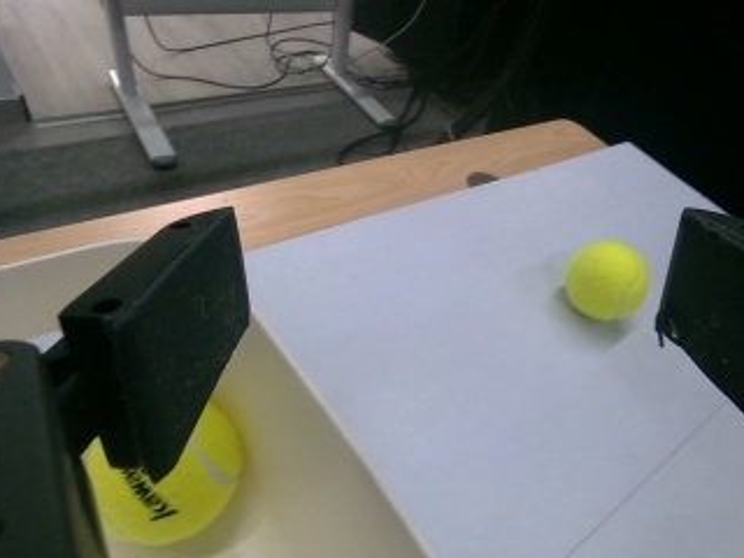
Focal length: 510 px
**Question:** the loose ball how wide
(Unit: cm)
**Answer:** 6.6 cm

